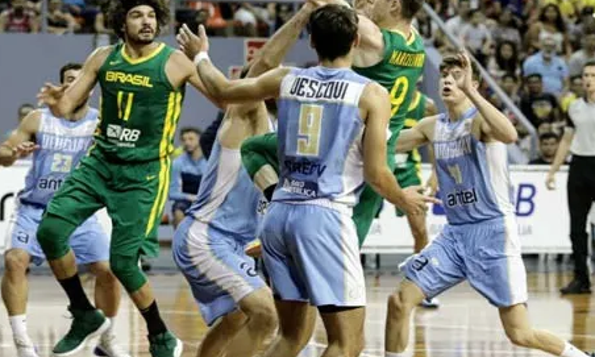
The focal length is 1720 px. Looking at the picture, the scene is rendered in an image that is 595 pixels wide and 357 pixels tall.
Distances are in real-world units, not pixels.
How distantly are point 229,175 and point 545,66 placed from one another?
1536 cm

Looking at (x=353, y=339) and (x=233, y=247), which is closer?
(x=353, y=339)

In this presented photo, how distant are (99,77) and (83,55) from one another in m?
12.4

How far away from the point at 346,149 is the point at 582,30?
17640mm

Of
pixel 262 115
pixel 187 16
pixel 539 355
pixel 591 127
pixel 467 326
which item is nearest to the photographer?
pixel 262 115

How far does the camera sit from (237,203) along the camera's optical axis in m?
8.50

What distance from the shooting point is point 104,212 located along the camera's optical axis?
1297 centimetres

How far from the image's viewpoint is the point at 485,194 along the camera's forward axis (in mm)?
9368

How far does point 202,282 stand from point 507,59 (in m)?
15.4

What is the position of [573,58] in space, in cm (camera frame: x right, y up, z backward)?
(377, 164, -2351)

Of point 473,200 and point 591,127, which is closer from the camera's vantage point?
point 473,200

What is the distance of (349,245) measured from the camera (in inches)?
275

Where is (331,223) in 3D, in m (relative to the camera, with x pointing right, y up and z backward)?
(0.14, -0.18, -6.95)

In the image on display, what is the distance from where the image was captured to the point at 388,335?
8.99 m

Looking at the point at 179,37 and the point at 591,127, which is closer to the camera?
the point at 179,37

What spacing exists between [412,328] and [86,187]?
4.73 metres

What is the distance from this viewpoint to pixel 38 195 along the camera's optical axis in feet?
37.1

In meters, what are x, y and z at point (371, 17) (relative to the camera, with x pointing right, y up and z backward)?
(0.39, 0.84, -8.96)

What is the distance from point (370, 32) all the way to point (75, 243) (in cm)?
330

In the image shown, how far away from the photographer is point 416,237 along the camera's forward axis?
14.0 m

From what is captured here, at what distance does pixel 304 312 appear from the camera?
7.15 metres

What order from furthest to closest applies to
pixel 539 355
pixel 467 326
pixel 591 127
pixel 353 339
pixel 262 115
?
pixel 591 127 → pixel 467 326 → pixel 539 355 → pixel 262 115 → pixel 353 339

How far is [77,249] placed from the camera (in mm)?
11111
